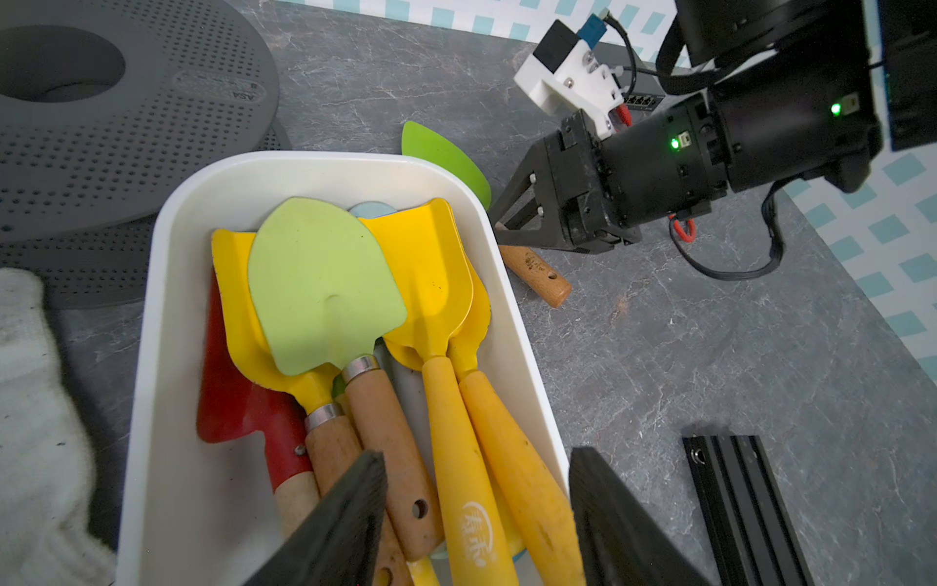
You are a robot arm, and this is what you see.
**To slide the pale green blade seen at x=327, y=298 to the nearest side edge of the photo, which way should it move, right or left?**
left

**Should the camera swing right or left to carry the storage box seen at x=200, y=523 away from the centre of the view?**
right

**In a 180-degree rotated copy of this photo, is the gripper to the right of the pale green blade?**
no

